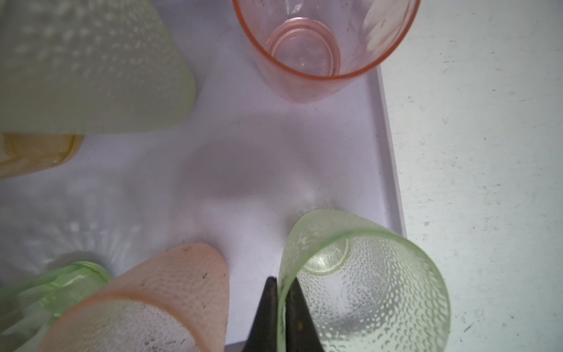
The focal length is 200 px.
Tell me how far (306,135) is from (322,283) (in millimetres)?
107

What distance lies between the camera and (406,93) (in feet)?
0.510

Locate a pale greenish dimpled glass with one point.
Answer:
(366, 275)

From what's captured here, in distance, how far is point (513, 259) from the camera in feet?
0.562

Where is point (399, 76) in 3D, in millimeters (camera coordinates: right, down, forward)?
(91, -72, 154)

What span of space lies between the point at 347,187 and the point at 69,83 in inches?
6.09

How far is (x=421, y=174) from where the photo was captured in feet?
0.531

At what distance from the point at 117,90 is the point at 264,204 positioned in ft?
0.356

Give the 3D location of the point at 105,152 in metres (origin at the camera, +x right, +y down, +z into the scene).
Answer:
(-0.133, -0.017, 0.150)

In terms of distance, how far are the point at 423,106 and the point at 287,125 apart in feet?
0.356

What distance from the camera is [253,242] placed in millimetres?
160

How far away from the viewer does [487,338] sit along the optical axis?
0.177 meters

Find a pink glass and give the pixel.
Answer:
(305, 43)

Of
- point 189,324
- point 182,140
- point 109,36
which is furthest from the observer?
point 182,140

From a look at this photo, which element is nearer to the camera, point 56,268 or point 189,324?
point 189,324

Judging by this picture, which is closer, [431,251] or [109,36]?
[109,36]

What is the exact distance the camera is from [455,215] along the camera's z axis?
0.545ft

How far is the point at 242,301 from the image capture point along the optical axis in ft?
0.539

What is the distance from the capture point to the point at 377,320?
114mm
